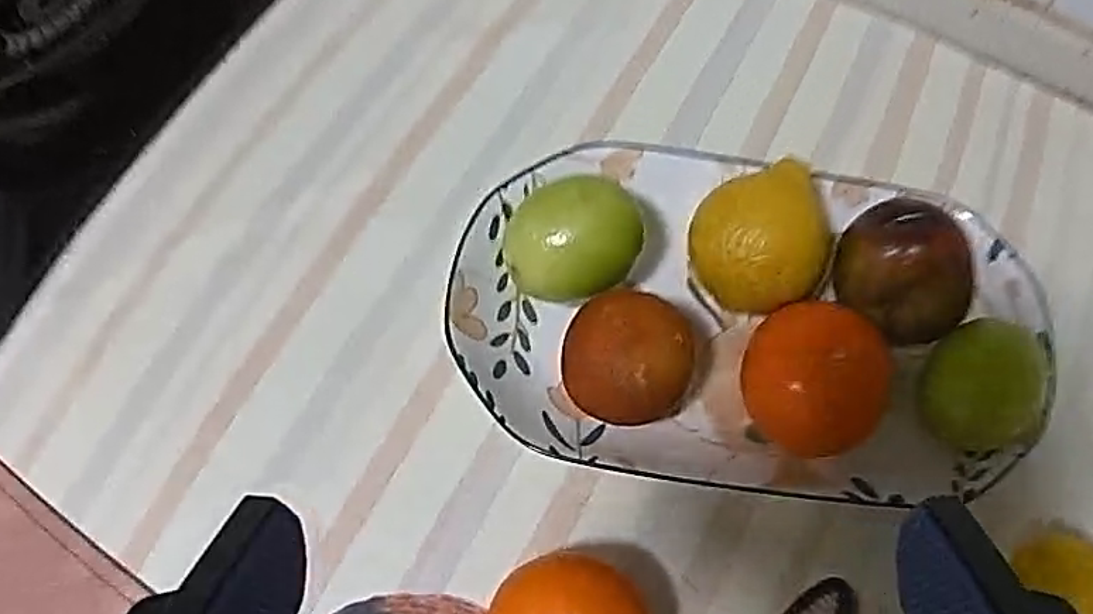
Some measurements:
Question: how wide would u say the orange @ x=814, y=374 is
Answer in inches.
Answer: 2.4 in

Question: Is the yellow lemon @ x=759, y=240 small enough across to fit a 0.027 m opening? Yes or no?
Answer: no

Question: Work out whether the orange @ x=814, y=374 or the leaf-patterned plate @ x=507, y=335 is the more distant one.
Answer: the leaf-patterned plate

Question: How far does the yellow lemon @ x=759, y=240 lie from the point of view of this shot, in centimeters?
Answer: 34.9 cm

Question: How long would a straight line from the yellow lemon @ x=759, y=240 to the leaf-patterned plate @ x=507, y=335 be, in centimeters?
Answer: 11.8 cm

